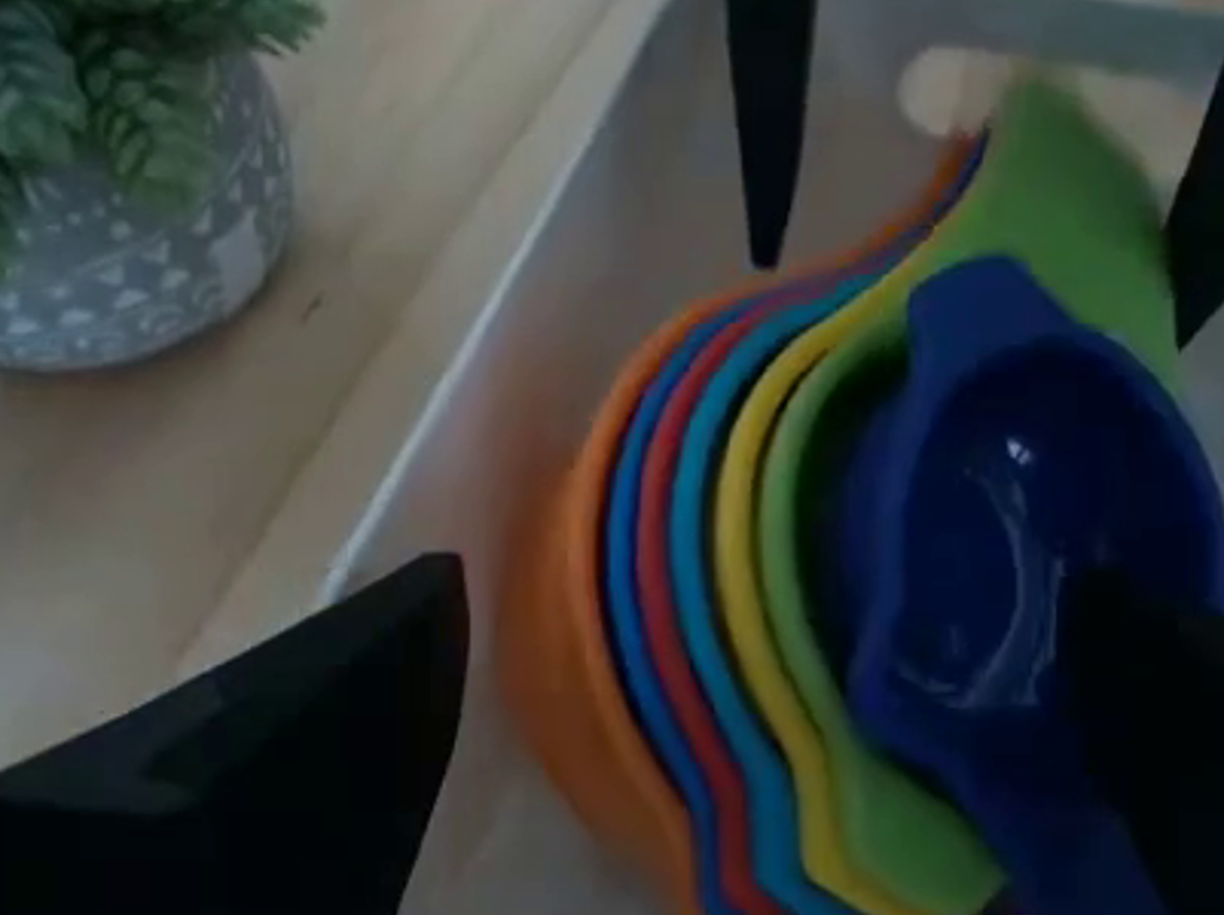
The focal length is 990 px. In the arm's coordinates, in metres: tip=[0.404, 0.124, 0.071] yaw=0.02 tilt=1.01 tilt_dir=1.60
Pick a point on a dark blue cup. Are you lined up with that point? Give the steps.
Dark blue cup: pixel (1027, 562)
Going straight down, the gripper lands at: (788, 615)
Error right in the picture: about 0.026 m
Error up in the picture: about 0.004 m
Picture right, in the arm's axes = (cos(yaw), sin(yaw)) = (cos(0.02), sin(0.02)) = (1.000, 0.020)
Picture up, in the arm's axes = (-sin(yaw), cos(yaw)) = (-0.020, 1.000)
Move = error right * picture right + error up * picture up = 0.026 * (1.000, 0.020) + 0.004 * (-0.020, 1.000) = (0.026, 0.005) m
Target = tip + move = (0.404, 0.124) + (0.026, 0.005) = (0.430, 0.129) m
Distance to move = sqrt(0.026^2 + 0.005^2) = 0.026 m
Lined up (within 0.02 m)? 0.026 >= 0.02, so no
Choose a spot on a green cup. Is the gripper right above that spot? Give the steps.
Green cup: pixel (1075, 221)
Going straight down, the gripper lands at: (788, 615)
Error right in the picture: about 0.038 m
Error up in the picture: about 0.047 m
Picture right, in the arm's axes = (cos(yaw), sin(yaw)) = (cos(0.02), sin(0.02)) = (1.000, 0.020)
Picture up, in the arm's axes = (-sin(yaw), cos(yaw)) = (-0.020, 1.000)
Move = error right * picture right + error up * picture up = 0.038 * (1.000, 0.020) + 0.047 * (-0.020, 1.000) = (0.037, 0.048) m
Target = tip + move = (0.404, 0.124) + (0.037, 0.048) = (0.441, 0.172) m
Distance to move = sqrt(0.037^2 + 0.048^2) = 0.061 m
Lined up (within 0.02 m)? 0.061 >= 0.02, so no
